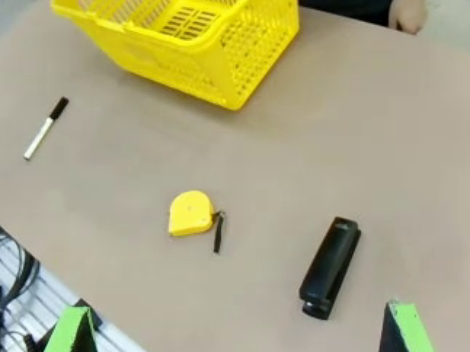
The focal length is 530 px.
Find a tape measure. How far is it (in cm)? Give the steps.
Pixel: (189, 216)
Opposite edges: (170, 207), (221, 227)
Apparent size = √((221 - 170)² + (227 - 207)²) = 55 px
Real size ≈ 7.5 cm
Depth = focal length · real size / apparent size = 530 · 7.5 / 55 = 72.3 cm
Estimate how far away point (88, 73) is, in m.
0.975
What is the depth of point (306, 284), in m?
0.576
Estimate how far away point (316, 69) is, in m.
0.800
